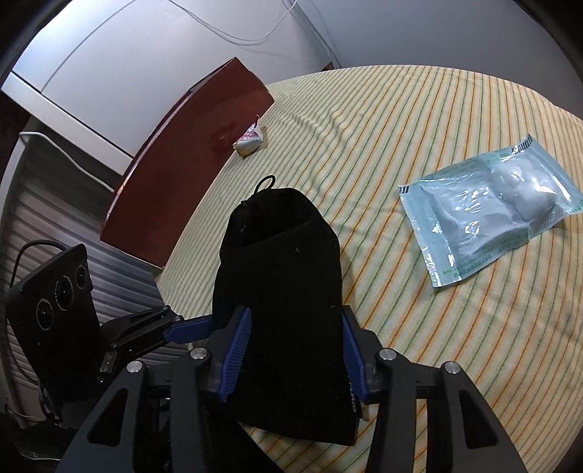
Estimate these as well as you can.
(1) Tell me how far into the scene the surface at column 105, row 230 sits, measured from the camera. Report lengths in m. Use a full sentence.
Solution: The surface at column 105, row 230 sits 0.190 m from the camera.
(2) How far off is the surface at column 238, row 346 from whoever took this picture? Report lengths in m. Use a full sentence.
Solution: From the lens, the surface at column 238, row 346 is about 0.090 m away.
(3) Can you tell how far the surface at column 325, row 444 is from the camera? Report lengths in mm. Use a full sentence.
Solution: The surface at column 325, row 444 lies at roughly 99 mm from the camera.
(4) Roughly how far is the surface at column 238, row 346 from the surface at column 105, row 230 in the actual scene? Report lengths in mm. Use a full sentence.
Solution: A string stretched from the surface at column 238, row 346 to the surface at column 105, row 230 would measure 226 mm.
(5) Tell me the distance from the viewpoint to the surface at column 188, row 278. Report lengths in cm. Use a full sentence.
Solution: In this image, the depth of the surface at column 188, row 278 is roughly 22.1 cm.
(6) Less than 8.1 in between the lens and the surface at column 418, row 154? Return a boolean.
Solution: true
